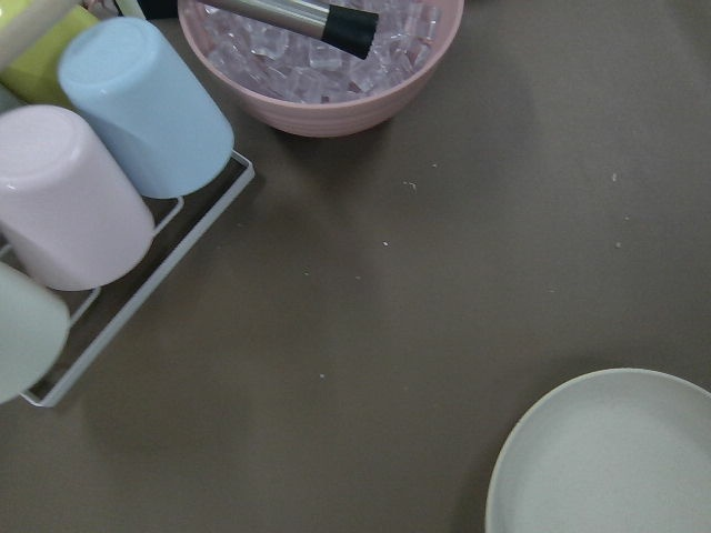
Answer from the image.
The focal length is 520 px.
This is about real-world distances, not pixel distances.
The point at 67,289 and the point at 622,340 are 37.4 cm apart.
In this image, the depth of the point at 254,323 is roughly 37.8 cm.
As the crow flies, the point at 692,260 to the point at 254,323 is 34.0 cm.
